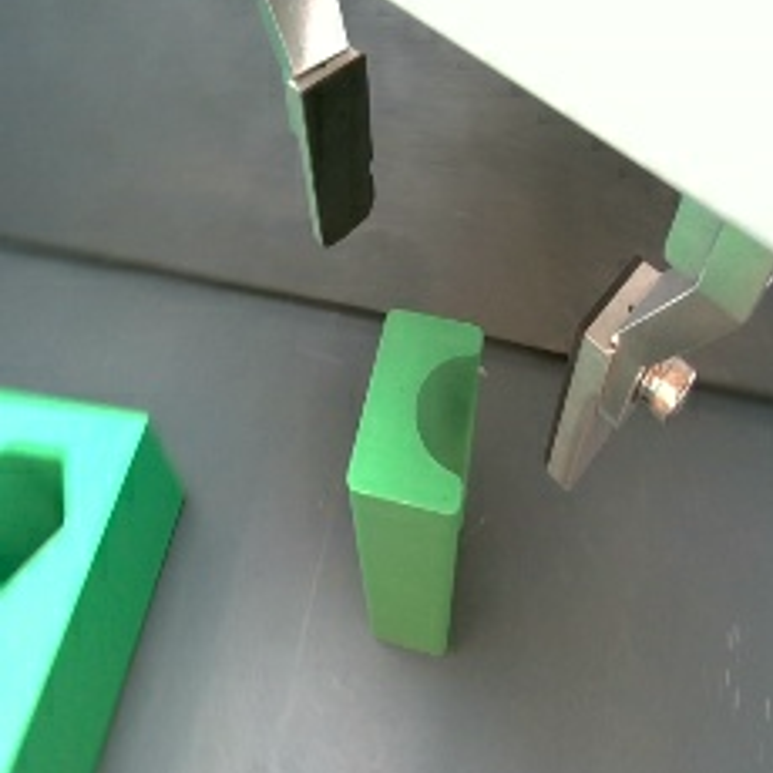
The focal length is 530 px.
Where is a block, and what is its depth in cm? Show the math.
Pixel: (408, 475)
Endpoints: (351, 473), (464, 488)
Span in the image = √((464 - 351)² + (488 - 473)²) = 114 px
Physical span ≈ 3.5 cm
Distance = focal length × physical span / span in the image = 530 × 3.5 / 114 = 16.3 cm
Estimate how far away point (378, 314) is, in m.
0.327
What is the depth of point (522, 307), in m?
0.307
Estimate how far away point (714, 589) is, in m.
0.252
